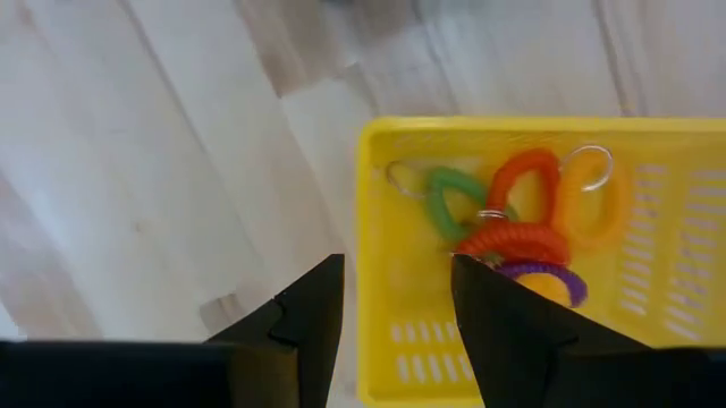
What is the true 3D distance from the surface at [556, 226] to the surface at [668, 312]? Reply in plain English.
The surface at [556, 226] and the surface at [668, 312] are 0.066 m apart.

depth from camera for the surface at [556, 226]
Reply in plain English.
The depth of the surface at [556, 226] is 0.176 m.

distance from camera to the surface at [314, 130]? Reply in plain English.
Measured from the camera, the surface at [314, 130] is 0.182 m away.

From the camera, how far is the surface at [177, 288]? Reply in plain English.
From the look of it, the surface at [177, 288] is 0.194 m from the camera.

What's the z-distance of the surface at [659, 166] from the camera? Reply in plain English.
The photo places the surface at [659, 166] at a depth of 0.181 m.

